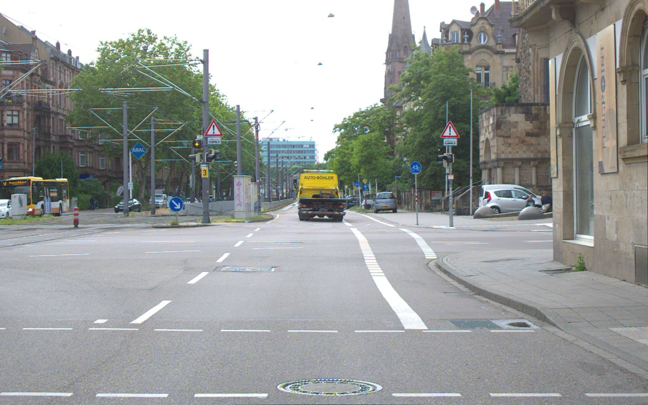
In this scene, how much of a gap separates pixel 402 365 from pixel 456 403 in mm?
1836

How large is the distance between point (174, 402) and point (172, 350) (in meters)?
2.76

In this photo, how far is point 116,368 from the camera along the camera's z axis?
31.3ft

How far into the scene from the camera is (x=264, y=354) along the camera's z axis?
412 inches

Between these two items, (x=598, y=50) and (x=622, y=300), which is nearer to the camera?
(x=622, y=300)

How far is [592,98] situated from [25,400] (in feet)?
49.0

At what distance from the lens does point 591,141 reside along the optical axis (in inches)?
825

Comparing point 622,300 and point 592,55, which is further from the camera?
point 592,55

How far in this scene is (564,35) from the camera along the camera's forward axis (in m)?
21.5

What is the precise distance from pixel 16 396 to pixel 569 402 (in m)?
3.91

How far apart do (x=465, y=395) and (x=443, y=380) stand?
619 millimetres

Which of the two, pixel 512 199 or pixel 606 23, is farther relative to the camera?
pixel 512 199

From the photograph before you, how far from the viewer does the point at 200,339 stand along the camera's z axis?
11612 mm

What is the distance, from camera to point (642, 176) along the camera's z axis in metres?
16.5

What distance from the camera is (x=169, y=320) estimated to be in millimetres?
13400

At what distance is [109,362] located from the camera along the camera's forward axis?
9810mm

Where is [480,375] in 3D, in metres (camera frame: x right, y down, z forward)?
(1.27, 1.41, 9.29)

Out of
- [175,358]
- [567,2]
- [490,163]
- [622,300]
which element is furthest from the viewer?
[490,163]

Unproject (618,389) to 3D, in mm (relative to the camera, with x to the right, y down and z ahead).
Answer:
(2251, 1439, 8770)

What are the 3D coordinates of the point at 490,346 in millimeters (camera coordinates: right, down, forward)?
(1624, 1412, 11100)

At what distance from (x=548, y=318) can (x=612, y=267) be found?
16.6 ft

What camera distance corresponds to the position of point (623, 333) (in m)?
12.0

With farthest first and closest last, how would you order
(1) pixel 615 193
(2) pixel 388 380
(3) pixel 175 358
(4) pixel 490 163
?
(4) pixel 490 163 → (1) pixel 615 193 → (3) pixel 175 358 → (2) pixel 388 380
